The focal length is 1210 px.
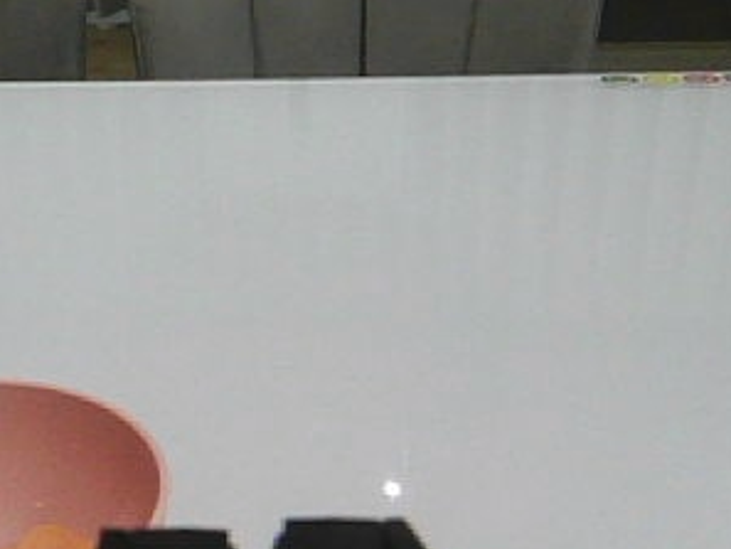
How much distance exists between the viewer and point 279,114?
2.706ft

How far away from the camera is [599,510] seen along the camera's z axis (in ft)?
1.407

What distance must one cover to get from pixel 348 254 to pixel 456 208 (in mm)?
87

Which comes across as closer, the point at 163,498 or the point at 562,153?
the point at 163,498

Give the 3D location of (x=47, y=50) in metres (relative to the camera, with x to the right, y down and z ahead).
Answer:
(-0.332, -0.235, 1.246)

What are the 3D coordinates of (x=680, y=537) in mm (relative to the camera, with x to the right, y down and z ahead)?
(103, 87, 417)

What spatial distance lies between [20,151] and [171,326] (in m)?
0.268

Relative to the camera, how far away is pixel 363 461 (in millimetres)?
451

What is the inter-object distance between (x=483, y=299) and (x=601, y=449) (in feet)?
0.417

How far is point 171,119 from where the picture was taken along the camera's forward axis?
0.813 meters

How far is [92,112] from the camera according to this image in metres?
0.830

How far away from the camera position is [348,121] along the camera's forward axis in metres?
0.809

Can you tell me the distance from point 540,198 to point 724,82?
26.1 cm

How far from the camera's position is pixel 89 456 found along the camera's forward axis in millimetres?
378

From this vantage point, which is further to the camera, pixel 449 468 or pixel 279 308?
pixel 279 308

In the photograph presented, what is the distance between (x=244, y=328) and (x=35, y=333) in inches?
3.75

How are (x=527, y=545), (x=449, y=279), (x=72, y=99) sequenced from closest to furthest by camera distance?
(x=527, y=545)
(x=449, y=279)
(x=72, y=99)

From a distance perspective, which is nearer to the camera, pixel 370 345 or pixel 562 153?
pixel 370 345

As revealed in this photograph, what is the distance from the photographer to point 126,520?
1.200 ft

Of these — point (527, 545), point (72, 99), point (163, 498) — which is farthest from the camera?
point (72, 99)

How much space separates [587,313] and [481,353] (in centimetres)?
6.3

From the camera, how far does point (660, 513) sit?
430 millimetres

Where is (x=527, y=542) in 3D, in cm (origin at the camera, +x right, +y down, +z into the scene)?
(5.3, 8.9, 41.2)
